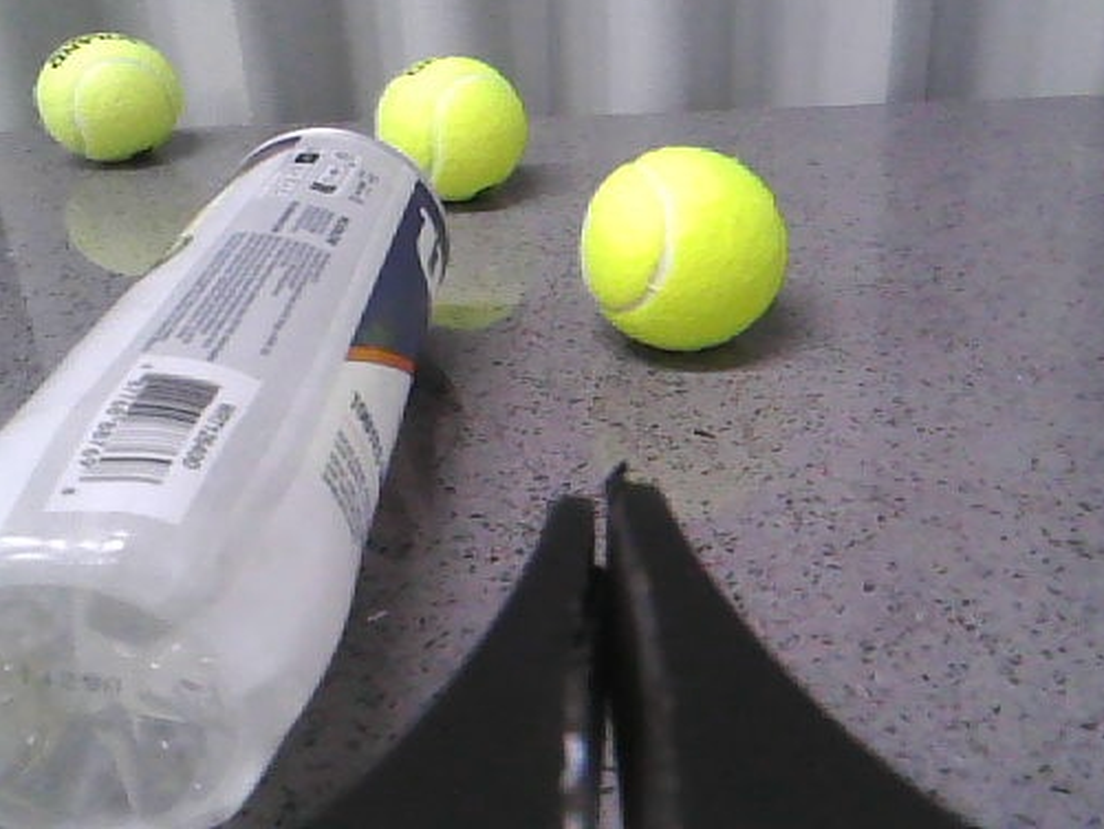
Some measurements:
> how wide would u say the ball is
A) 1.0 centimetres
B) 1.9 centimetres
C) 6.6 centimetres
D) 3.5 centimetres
C
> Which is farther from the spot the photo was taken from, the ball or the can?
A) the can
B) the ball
B
